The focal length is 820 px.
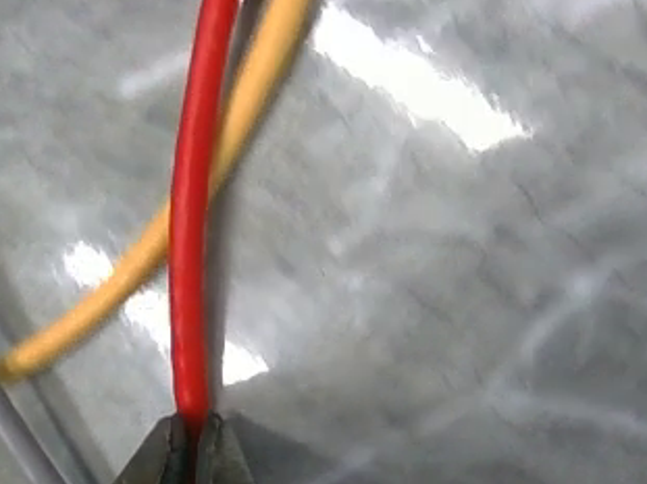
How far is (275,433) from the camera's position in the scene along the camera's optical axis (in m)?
0.15

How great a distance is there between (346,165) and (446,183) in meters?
0.02

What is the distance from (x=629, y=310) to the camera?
13.2 centimetres

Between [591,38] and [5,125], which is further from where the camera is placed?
[5,125]

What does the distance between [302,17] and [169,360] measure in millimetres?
64

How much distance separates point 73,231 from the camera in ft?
0.50

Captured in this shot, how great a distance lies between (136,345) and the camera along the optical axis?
151 millimetres

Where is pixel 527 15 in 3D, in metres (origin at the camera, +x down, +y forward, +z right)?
(-0.034, 0.134, 0.031)

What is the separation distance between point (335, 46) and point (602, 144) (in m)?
0.04

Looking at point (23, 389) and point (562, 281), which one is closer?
point (562, 281)

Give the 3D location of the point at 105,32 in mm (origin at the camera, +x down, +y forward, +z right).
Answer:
(-38, 150, -40)

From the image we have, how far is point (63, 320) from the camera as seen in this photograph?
149 millimetres

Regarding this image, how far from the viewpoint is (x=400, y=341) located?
140 mm

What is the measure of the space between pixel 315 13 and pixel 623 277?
6.5 cm

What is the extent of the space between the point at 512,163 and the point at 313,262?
0.118 ft

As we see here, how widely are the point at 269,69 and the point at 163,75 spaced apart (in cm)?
2.2

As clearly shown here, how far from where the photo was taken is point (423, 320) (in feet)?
0.46

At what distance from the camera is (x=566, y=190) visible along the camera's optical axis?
0.13 metres

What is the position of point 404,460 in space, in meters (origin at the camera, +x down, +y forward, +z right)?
(0.038, 0.141, 0.014)

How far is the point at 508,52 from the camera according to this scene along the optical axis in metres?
0.14
